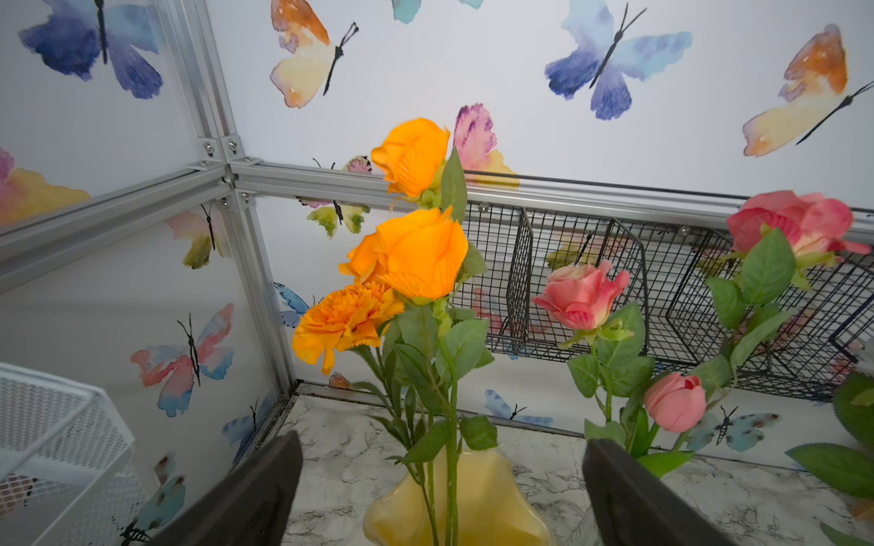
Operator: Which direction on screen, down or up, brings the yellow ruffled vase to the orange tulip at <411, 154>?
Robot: Up.
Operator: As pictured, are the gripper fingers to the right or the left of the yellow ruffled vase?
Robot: Left.
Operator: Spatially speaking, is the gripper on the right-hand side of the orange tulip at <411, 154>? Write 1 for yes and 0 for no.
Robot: 1
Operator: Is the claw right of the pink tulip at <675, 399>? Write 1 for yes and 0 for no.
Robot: 0
